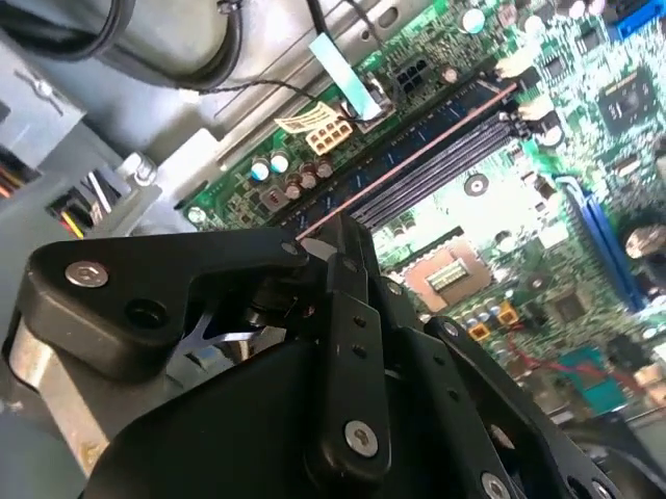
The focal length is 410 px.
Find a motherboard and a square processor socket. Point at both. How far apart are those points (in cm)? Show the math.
Motherboard: pixel (505, 177), depth ≈ 19.8 cm
Square processor socket: pixel (450, 274), depth ≈ 22.6 cm
Difference across the image ≈ 5.3 cm
Depth difference = 22.6 - 19.8 = 2.8 cm
Distance = sqrt(difference across the image^2 + depth difference^2) = sqrt(5.3^2 + 2.8^2) = 6.0 cm
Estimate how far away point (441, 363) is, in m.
0.09
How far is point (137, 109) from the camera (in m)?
0.19
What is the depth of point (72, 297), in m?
0.06
